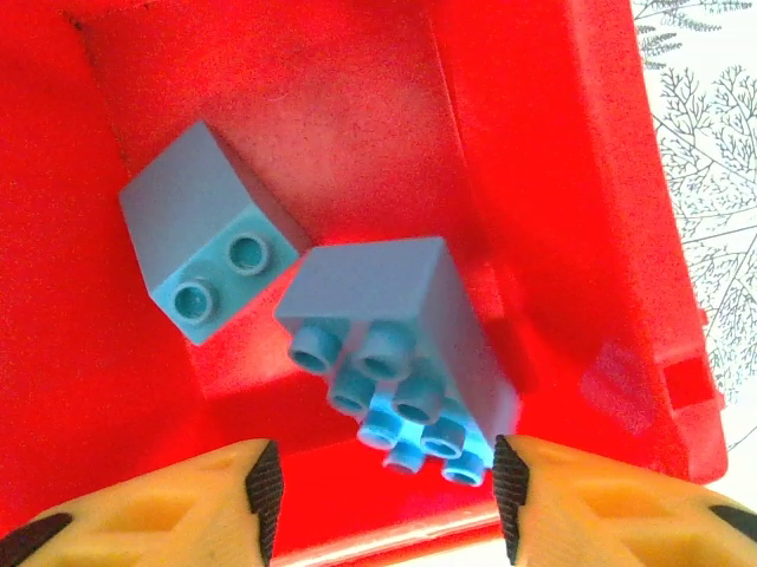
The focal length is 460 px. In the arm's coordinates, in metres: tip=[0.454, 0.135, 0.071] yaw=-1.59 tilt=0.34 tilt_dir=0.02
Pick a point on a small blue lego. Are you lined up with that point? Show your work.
Small blue lego: at (207, 243)
Where the gripper would land: (387, 441)
Offset right in the picture ≈ -0.038 m
Offset up in the picture ≈ 0.044 m
Picture right, in the arm's axes = (cos(yaw), sin(yaw)) = (cos(-1.59), sin(-1.59)) = (-0.019, -1.000)
Picture up, in the arm's axes = (-sin(yaw), cos(yaw)) = (1.000, -0.019)
Move = offset right · picture right + offset up · picture up = -0.038 · (-0.019, -1.000) + 0.044 · (1.000, -0.019) = (0.045, 0.037) m
New position = tip + move = (0.454, 0.135) + (0.045, 0.037) = (0.499, 0.172) m
Distance to move = √(0.045² + 0.037²) = 0.058 m
Lined up (within 0.02 m)? 0.058 ≥ 0.02, so no
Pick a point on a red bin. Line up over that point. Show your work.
Red bin: at (569, 177)
Where the gripper would land: (387, 441)
Offset right in the picture ≈ 0.031 m
Offset up in the picture ≈ 0.055 m
Picture right, in the arm's axes = (cos(yaw), sin(yaw)) = (cos(-1.59), sin(-1.59)) = (-0.019, -1.000)
Picture up, in the arm's axes = (-sin(yaw), cos(yaw)) = (1.000, -0.019)
Move = offset right · picture right + offset up · picture up = 0.031 · (-0.019, -1.000) + 0.055 · (1.000, -0.019) = (0.054, -0.032) m
New position = tip + move = (0.454, 0.135) + (0.054, -0.032) = (0.508, 0.103) m
Distance to move = √(0.054² + (-0.032)²) = 0.063 m
Lined up already (within 0.02 m)? 0.063 ≥ 0.02, so no
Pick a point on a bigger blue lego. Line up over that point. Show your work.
Bigger blue lego: at (396, 343)
Where the gripper would land: (387, 441)
Offset right in the picture ≈ 0.003 m
Offset up in the picture ≈ 0.025 m
Picture right, in the arm's axes = (cos(yaw), sin(yaw)) = (cos(-1.59), sin(-1.59)) = (-0.019, -1.000)
Picture up, in the arm's axes = (-sin(yaw), cos(yaw)) = (1.000, -0.019)
Move = offset right · picture right + offset up · picture up = 0.003 · (-0.019, -1.000) + 0.025 · (1.000, -0.019) = (0.025, -0.003) m
New position = tip + move = (0.454, 0.135) + (0.025, -0.003) = (0.479, 0.132) m
Distance to move = √(0.025² + (-0.003)²) = 0.025 m
Lined up already (within 0.02 m)? 0.025 ≥ 0.02, so no
